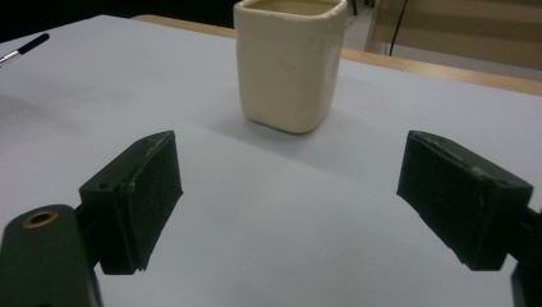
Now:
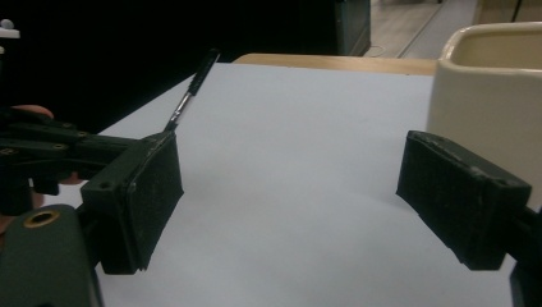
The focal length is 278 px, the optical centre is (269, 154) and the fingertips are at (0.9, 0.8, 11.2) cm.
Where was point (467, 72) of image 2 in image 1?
[254, 13]
